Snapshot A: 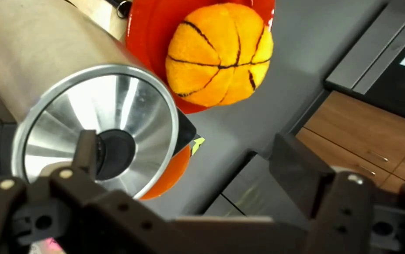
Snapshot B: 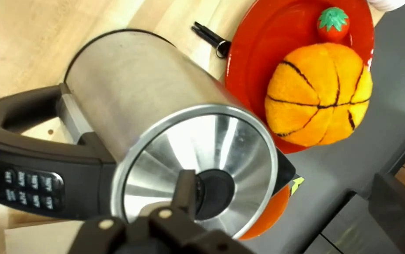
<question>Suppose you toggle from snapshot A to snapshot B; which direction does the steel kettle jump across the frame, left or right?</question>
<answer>right</answer>
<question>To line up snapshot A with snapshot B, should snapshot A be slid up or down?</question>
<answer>down</answer>
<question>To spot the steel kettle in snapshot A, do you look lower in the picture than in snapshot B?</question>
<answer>no</answer>
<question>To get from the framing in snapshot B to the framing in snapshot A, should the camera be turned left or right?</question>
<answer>right</answer>
